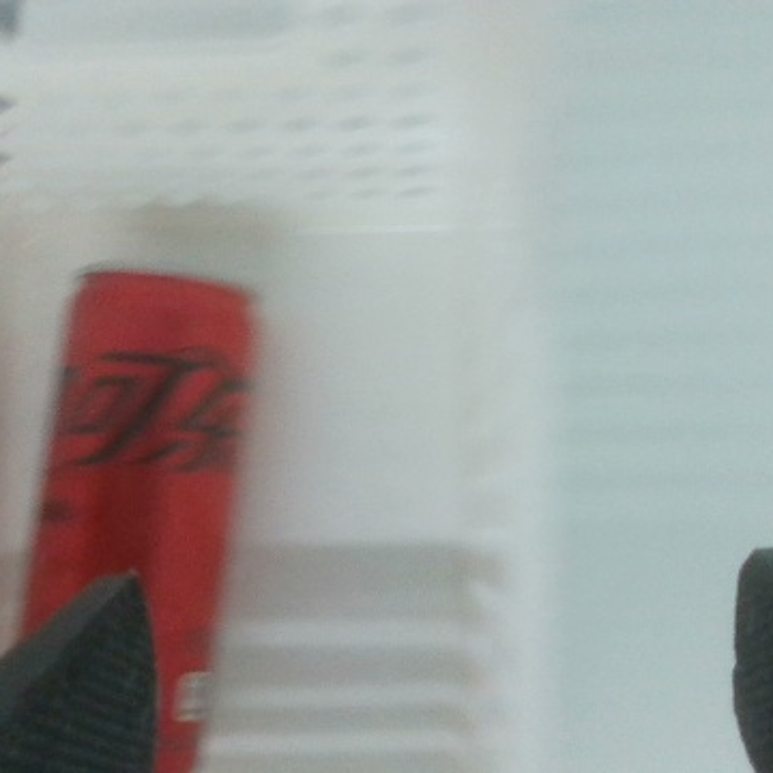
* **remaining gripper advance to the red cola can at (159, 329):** 0.142 m
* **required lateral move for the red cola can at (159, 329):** left
